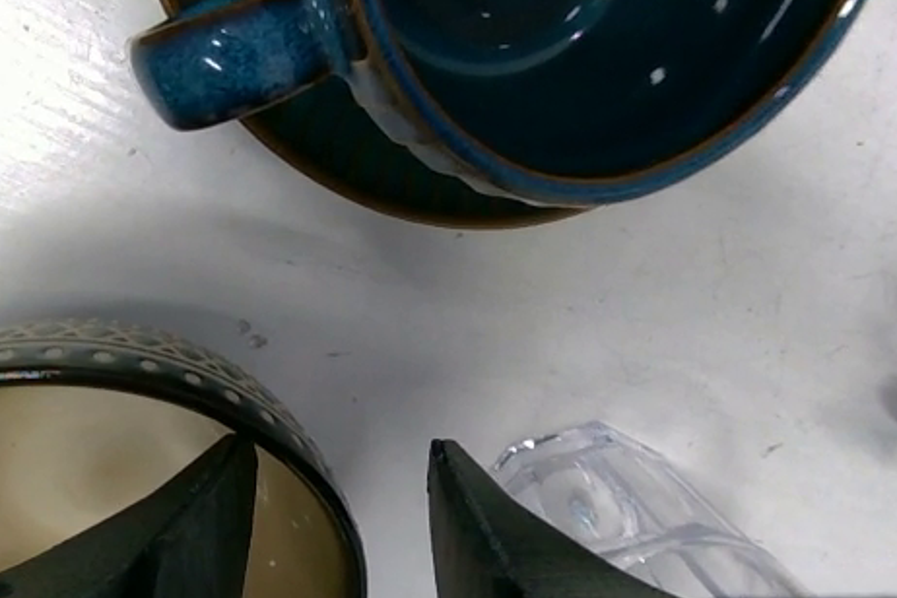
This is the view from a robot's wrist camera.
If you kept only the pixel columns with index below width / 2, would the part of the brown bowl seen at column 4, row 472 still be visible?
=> Yes.
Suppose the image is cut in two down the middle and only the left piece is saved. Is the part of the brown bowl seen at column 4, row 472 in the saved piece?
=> Yes.
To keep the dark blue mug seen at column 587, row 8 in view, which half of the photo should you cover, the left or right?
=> Left.
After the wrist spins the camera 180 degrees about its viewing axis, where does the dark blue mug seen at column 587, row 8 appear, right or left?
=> Left.
